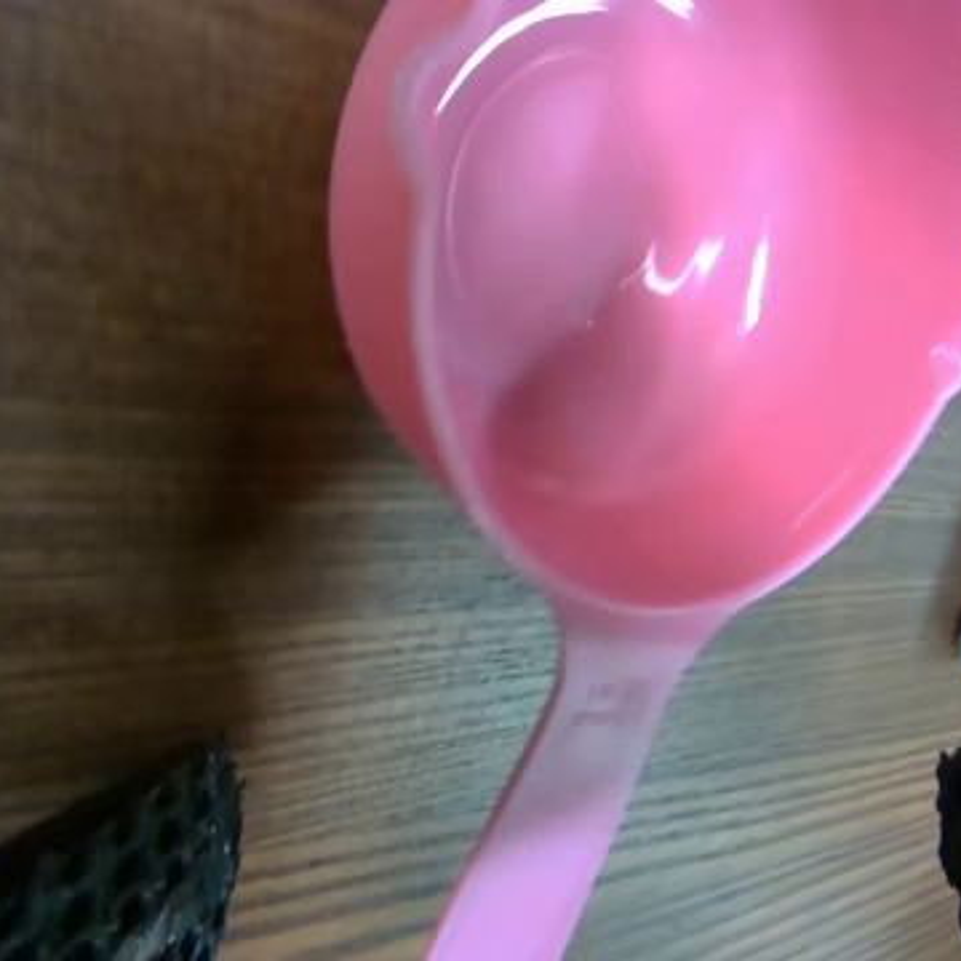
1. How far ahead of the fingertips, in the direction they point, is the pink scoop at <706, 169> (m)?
Roughly 0.039 meters.
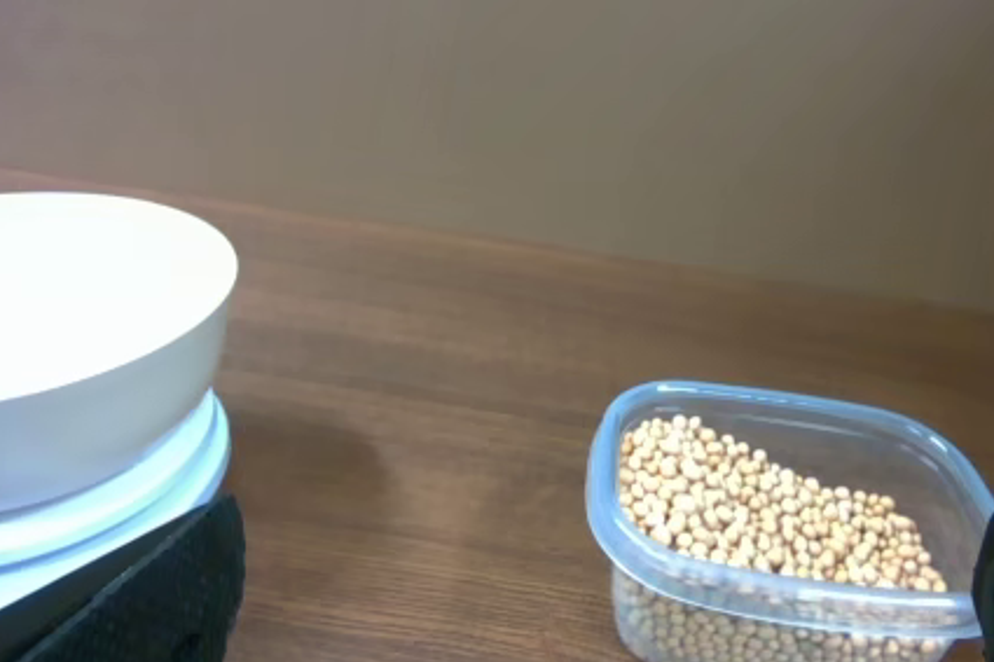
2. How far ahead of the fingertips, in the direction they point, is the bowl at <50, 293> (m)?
Roughly 0.244 meters.
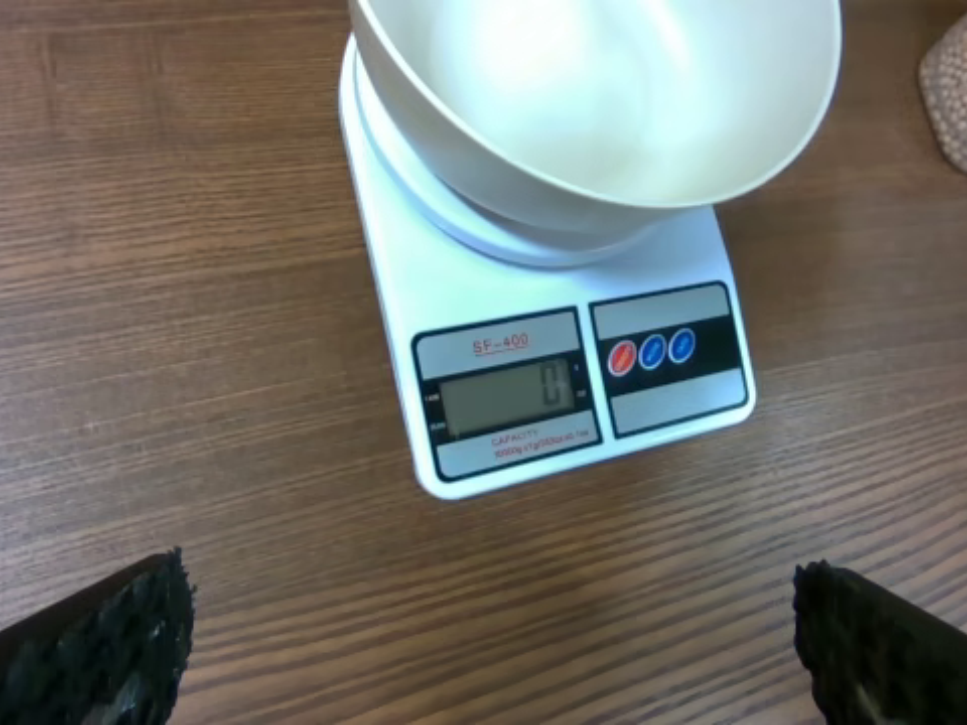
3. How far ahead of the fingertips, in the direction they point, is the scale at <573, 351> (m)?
Roughly 0.163 meters.
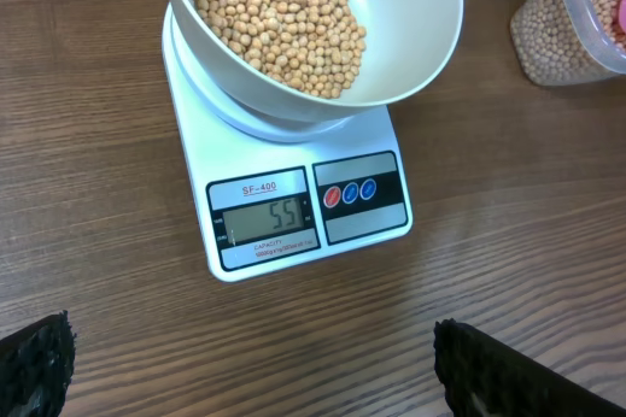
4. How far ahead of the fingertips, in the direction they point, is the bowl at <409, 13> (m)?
Roughly 0.200 meters.
